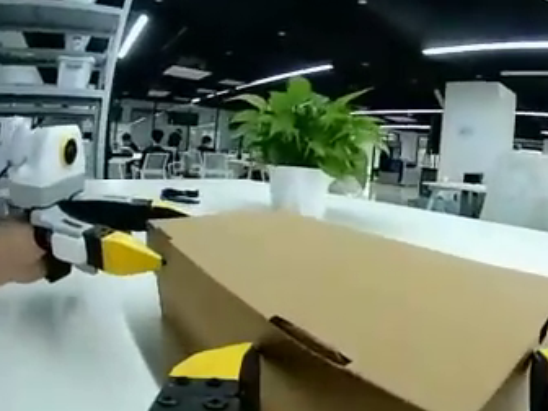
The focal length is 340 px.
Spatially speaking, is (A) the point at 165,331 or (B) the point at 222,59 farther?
(B) the point at 222,59

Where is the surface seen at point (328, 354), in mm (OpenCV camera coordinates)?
(15, 47, 101)

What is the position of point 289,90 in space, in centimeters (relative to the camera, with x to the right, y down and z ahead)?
(2.6, -26.1, 76.2)

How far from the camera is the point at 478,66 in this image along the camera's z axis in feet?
13.058

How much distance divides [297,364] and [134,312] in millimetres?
257

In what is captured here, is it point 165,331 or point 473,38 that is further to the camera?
point 473,38

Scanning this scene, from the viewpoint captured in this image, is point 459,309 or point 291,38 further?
point 291,38

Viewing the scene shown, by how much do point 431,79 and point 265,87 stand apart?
8.873 ft

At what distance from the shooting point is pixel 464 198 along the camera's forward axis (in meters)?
3.694

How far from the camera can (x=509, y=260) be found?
506mm

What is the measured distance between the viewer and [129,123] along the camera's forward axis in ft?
18.552

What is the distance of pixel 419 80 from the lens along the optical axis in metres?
4.689

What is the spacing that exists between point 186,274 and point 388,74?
17.322ft

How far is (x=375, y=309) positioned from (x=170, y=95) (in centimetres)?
611.6

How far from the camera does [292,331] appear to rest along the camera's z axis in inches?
4.62

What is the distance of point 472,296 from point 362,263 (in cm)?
6.4

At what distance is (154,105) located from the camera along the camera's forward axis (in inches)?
223.64

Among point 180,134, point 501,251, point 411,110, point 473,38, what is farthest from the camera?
point 180,134

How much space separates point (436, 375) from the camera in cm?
8.2

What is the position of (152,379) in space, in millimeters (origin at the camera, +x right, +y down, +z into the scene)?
(-96, 120, 215)

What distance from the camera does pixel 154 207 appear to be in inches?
12.44

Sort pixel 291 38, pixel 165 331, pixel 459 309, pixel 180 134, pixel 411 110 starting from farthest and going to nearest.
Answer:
pixel 180 134, pixel 411 110, pixel 291 38, pixel 165 331, pixel 459 309

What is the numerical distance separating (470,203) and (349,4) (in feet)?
8.950
